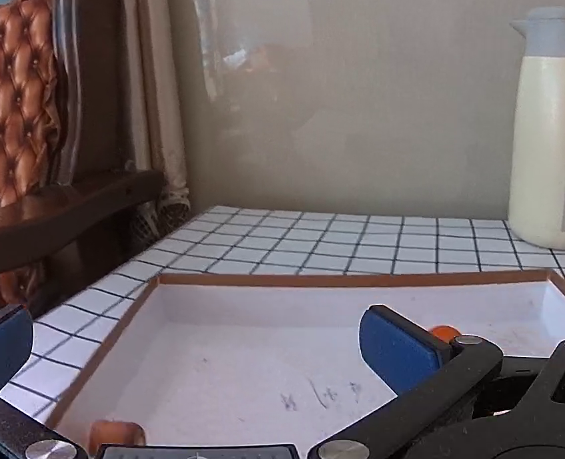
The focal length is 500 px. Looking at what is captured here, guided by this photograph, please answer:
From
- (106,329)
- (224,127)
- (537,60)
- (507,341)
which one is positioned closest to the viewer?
(507,341)

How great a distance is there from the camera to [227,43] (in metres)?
0.711

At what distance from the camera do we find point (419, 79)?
647 mm

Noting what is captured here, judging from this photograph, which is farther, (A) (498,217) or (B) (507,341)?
(A) (498,217)

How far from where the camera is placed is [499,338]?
363 mm

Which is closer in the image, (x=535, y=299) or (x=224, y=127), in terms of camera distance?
(x=535, y=299)

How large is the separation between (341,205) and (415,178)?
0.387 ft

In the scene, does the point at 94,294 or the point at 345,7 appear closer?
the point at 94,294

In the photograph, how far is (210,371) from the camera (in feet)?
1.122

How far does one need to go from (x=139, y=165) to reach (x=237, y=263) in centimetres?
29.5

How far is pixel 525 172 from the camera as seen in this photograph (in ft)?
1.740

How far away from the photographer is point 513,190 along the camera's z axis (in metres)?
0.565

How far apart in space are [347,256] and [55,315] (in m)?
0.311

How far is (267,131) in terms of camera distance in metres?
0.735

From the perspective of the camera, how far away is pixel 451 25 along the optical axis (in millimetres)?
611

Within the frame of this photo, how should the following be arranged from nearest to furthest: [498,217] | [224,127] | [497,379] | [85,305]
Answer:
1. [497,379]
2. [85,305]
3. [498,217]
4. [224,127]

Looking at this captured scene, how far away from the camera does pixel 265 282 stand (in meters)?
0.392

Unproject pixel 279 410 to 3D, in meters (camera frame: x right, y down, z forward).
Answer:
(0.001, 0.114, 0.302)

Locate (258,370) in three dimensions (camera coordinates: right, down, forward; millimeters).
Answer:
(-15, 100, 343)

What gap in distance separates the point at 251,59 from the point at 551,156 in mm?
442

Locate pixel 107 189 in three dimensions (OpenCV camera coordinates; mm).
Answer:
(-220, -50, 601)

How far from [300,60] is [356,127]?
0.411 feet

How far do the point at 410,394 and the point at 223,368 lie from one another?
0.925 feet
